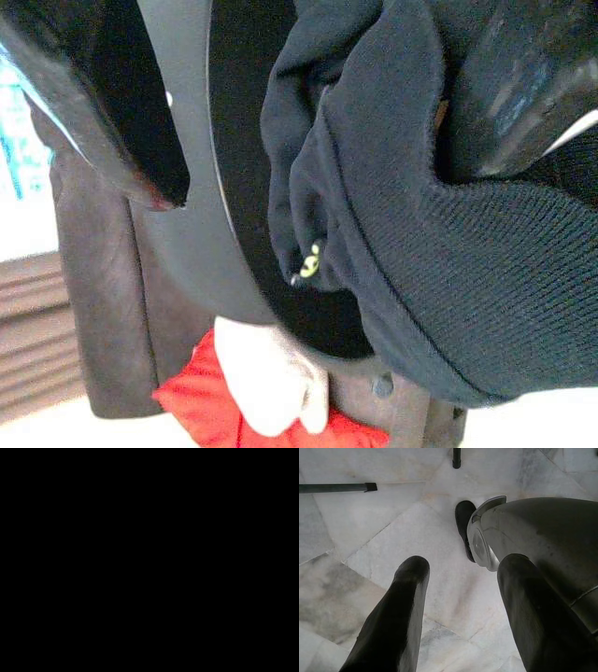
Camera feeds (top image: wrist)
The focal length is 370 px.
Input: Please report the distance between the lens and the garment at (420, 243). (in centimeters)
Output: That's 8.5 cm.
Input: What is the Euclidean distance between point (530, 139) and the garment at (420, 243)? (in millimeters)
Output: Roughly 30 mm.
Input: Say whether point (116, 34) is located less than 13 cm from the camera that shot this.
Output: Yes
